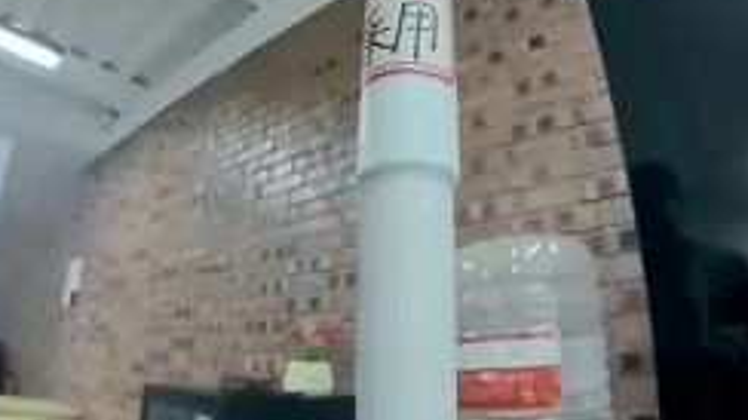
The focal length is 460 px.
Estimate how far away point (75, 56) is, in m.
2.767
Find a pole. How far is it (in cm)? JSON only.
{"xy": [403, 216], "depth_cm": 9.6}
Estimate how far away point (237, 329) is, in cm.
162.0
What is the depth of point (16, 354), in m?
3.330
